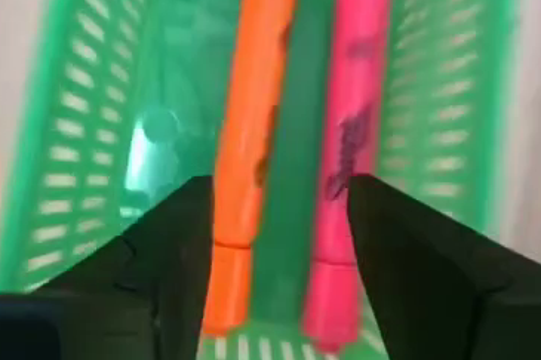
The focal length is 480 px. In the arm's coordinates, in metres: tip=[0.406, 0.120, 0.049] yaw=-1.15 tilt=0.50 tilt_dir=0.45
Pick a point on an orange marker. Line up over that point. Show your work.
Orange marker: at (251, 126)
Where the gripper would land: (274, 196)
Gap right in the picture ~ -0.008 m
Gap up in the picture ~ 0.022 m
Picture right, in the arm's axes = (cos(yaw), sin(yaw)) = (cos(-1.15), sin(-1.15)) = (0.408, -0.913)
Picture up, in the arm's axes = (-sin(yaw), cos(yaw)) = (0.913, 0.408)
Move = gap right * picture right + gap up * picture up = -0.008 * (0.408, -0.913) + 0.022 * (0.913, 0.408) = (0.017, 0.016) m
New position = tip + move = (0.406, 0.120) + (0.017, 0.016) = (0.423, 0.136) m
Distance to move = sqrt(0.017**2 + 0.016**2) = 0.023 m
Already lined up (within 0.02 m)? 0.023 >= 0.02, so no
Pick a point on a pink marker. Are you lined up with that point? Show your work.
Pink marker: at (347, 141)
Where the gripper would land: (274, 196)
Gap right in the picture ~ 0.022 m
Gap up in the picture ~ 0.018 m
Picture right, in the arm's axes = (cos(yaw), sin(yaw)) = (cos(-1.15), sin(-1.15)) = (0.408, -0.913)
Picture up, in the arm's axes = (-sin(yaw), cos(yaw)) = (0.913, 0.408)
Move = gap right * picture right + gap up * picture up = 0.022 * (0.408, -0.913) + 0.018 * (0.913, 0.408) = (0.025, -0.013) m
New position = tip + move = (0.406, 0.120) + (0.025, -0.013) = (0.431, 0.107) m
Distance to move = sqrt(0.025**2 + (-0.013)**2) = 0.028 m
Lined up (within 0.02 m)? 0.028 >= 0.02, so no
